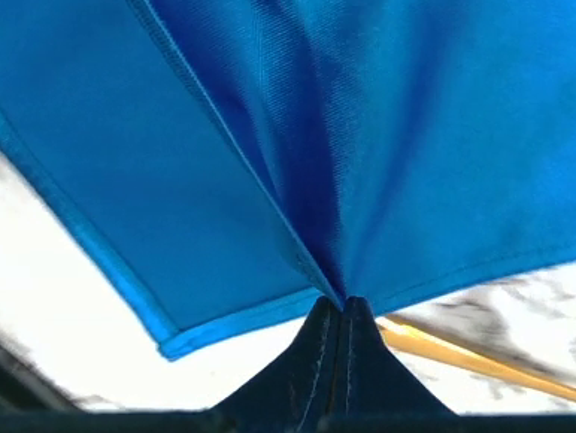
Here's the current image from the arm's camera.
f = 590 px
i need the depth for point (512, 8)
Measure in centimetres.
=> 11.6
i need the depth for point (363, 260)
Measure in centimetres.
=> 15.6
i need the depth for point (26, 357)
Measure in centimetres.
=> 22.5
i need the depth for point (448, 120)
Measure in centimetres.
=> 13.4
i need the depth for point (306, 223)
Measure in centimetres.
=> 15.0
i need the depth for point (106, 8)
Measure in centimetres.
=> 13.8
